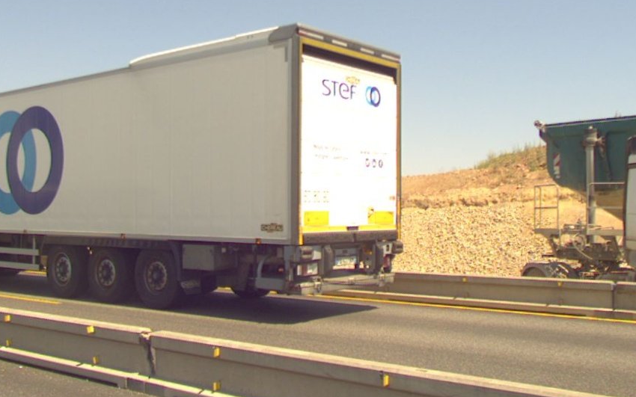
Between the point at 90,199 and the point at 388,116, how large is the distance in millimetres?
5521

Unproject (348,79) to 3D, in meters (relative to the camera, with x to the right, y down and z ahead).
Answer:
(0.36, -1.43, 9.28)

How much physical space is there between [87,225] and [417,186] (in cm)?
573

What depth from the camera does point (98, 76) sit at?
12.4 m

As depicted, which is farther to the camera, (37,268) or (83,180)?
(37,268)

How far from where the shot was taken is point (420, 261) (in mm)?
10855

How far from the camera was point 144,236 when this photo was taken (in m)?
11.6

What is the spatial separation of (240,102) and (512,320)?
4.88 meters

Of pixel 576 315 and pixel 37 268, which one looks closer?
pixel 576 315

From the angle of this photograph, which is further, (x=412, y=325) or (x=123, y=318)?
(x=123, y=318)

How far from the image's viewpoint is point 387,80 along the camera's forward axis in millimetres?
9844

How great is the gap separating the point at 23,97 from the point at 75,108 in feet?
5.49

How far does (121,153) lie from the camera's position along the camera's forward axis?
39.3 ft

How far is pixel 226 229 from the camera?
10514 mm

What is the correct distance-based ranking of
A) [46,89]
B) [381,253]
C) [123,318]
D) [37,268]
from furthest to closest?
[37,268], [46,89], [123,318], [381,253]

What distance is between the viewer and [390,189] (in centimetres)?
996

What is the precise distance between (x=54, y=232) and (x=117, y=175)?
193 centimetres

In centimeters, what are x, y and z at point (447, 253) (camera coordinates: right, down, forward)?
(186, 78, 1105)

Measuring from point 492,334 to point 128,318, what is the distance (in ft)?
16.7

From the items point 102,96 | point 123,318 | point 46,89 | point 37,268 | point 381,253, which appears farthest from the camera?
point 37,268

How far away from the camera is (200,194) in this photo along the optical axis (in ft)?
35.5

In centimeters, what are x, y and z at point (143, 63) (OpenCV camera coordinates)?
(-279, -209, 1173)

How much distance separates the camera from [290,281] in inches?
413
